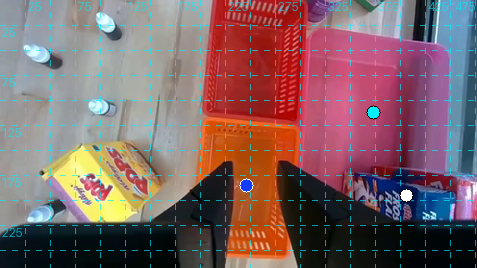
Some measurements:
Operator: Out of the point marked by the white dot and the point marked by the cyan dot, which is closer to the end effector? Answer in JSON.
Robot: {"estimate": "point marked by the white dot"}
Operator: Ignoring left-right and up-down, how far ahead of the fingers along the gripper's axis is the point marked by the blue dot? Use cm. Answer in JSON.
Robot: {"estimate_cm": 18.7}
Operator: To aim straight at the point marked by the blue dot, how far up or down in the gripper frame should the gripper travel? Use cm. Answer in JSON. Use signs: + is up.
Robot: {"up_cm": -12.5}
